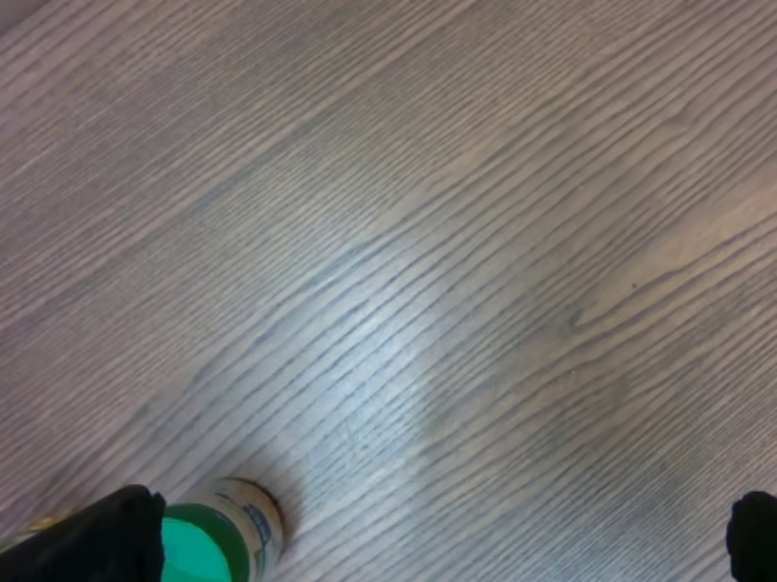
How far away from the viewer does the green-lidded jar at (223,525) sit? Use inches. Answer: Looks like 10.9 in.
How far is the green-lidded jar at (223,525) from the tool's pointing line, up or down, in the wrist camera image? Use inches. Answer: It's 5.5 in down.
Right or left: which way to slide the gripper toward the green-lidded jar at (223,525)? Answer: Left.
